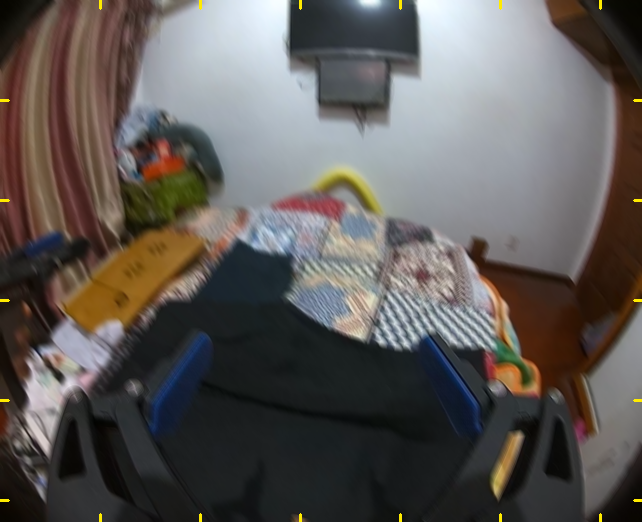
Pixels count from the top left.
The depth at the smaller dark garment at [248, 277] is 57.6cm.
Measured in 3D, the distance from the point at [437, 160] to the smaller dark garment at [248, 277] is 128.7cm.
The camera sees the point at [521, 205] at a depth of 119.9cm.
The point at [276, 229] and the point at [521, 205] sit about 161.5cm from each other.
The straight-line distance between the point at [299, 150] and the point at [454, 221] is 109.9cm.
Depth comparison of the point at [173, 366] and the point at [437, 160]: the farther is the point at [437, 160].
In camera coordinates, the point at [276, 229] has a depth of 73.7cm.
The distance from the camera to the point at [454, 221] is 141.9cm.
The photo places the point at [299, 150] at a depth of 141.9cm.
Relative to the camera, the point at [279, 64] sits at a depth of 112.0cm.
